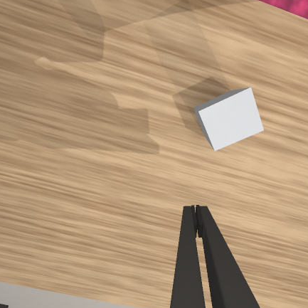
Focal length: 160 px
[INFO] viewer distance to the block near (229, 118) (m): 0.106
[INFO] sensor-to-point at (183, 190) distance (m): 0.179
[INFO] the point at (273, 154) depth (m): 0.149
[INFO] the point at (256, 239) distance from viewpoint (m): 0.185
